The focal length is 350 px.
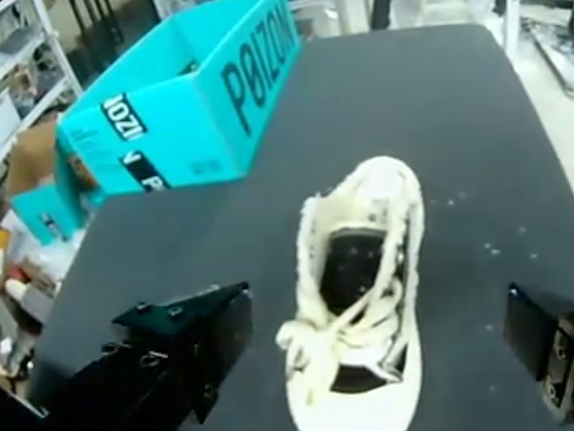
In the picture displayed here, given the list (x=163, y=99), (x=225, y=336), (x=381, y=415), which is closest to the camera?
(x=225, y=336)

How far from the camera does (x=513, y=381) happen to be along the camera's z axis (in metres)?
0.205

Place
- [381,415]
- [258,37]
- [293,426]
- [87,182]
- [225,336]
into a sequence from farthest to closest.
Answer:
[87,182] → [258,37] → [293,426] → [381,415] → [225,336]

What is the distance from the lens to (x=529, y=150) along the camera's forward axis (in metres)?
0.329

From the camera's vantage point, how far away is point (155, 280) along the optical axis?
0.400 meters

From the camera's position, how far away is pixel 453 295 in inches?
10.62

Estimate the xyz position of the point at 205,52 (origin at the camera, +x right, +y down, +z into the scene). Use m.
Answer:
(-0.207, -0.363, 0.743)

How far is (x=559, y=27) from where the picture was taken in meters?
1.580

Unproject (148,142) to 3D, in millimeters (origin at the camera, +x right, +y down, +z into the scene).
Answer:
(-188, -89, 438)

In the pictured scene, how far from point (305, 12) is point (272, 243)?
135.7cm

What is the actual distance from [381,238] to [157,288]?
274mm

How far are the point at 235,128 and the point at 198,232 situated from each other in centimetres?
13.6

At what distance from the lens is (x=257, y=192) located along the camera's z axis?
43.6cm

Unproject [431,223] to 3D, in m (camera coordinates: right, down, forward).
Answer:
(0.139, 0.010, 0.321)

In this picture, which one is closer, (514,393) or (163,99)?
(514,393)

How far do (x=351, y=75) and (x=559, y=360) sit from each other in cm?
55.8

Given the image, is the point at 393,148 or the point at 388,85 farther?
the point at 388,85

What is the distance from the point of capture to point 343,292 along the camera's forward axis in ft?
0.776

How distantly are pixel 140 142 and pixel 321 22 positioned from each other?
1212 mm

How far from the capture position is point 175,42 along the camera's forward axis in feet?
2.306

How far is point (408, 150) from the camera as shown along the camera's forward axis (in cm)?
39.6

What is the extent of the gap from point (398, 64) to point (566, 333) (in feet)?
1.845

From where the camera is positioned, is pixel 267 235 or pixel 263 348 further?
pixel 267 235
